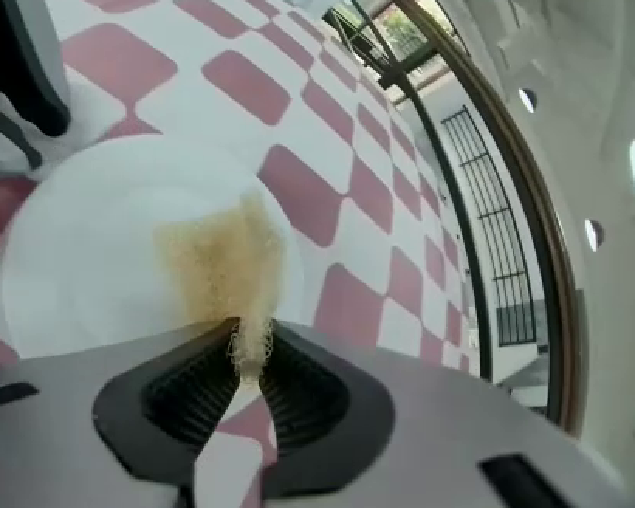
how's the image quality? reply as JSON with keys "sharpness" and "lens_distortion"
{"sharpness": "somewhat soft", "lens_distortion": "strong, fisheye-like"}

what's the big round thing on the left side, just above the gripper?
It's a white plate.

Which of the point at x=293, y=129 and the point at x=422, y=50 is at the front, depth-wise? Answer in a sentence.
Between the point at x=293, y=129 and the point at x=422, y=50, the one more in the foreground is the point at x=293, y=129.

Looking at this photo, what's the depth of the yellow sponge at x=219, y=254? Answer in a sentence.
The yellow sponge at x=219, y=254 lies at roughly 114 millimeters from the camera.

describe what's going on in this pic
A gripper with black ribbed fingers is at a tan, sponge-like item with a pale frayed end, over a white plate on a pink-and-white checked surface, with a framed glass opening and a barred window off to the right.

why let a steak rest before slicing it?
Resting helps the meat hold on to more of its juices when you cut it.

